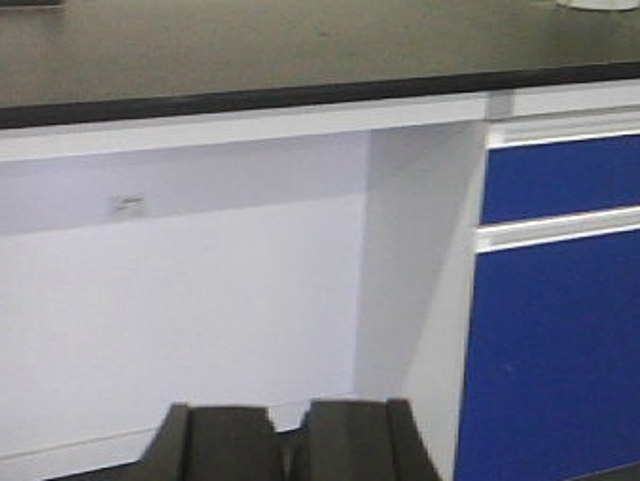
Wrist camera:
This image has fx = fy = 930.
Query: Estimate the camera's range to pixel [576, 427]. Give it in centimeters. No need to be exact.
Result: Close to 144 cm.
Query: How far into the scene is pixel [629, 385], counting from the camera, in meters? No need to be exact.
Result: It's about 1.45 m away.
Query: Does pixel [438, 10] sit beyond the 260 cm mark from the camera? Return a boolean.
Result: False
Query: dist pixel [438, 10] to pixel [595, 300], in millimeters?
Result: I get 530 mm.
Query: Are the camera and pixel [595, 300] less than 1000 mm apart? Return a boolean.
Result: False
